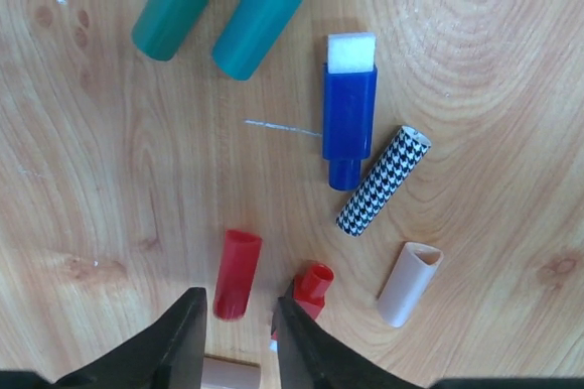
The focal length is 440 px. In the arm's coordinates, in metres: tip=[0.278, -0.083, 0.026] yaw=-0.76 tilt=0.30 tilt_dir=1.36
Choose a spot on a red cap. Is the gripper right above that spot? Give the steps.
Red cap: at (241, 252)
Spot straight below the gripper: (242, 286)
Gap right in the image ≈ -0.001 m
Gap up in the image ≈ 0.013 m
Image right, in the arm's axes = (cos(yaw), sin(yaw)) = (cos(-0.76), sin(-0.76)) = (0.725, -0.689)
Image up, in the arm's axes = (-sin(yaw), cos(yaw)) = (0.689, 0.725)
Move = gap right × image right + gap up × image up = -0.001 × (0.725, -0.689) + 0.013 × (0.689, 0.725) = (0.008, 0.010) m
Goal = tip + move = (0.278, -0.083) + (0.008, 0.010) = (0.286, -0.073) m
Distance to move = √(0.008² + 0.010²) = 0.013 m
Lined up (within 0.02 m)? 0.013 < 0.02, so yes
